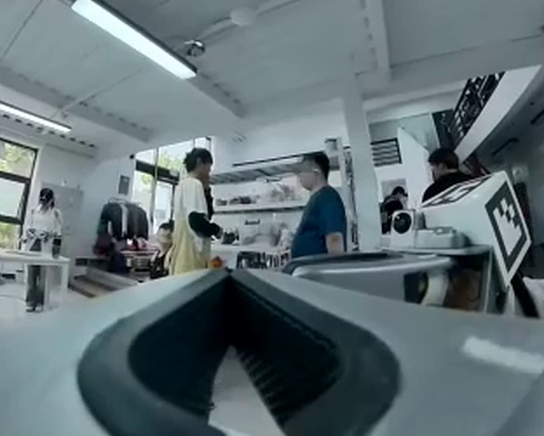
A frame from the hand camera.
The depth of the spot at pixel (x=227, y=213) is 3.101 meters.
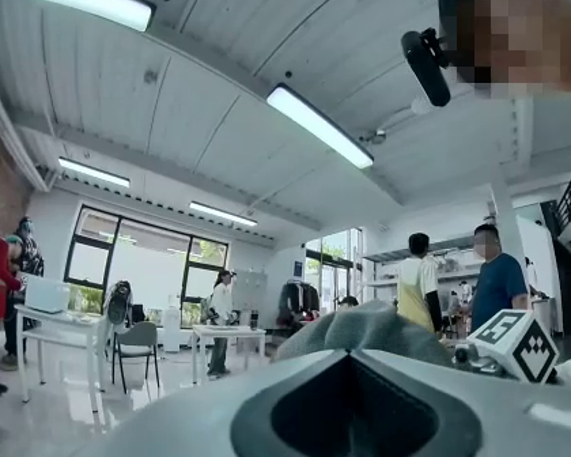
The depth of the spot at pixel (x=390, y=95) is 1.548 meters.
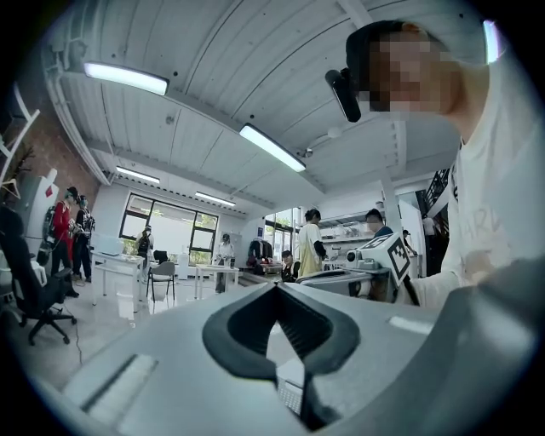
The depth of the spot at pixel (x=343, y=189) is 2.850 meters.
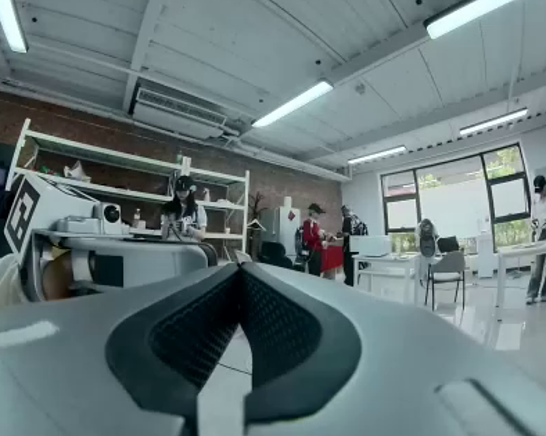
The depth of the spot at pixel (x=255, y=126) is 2.647 meters.
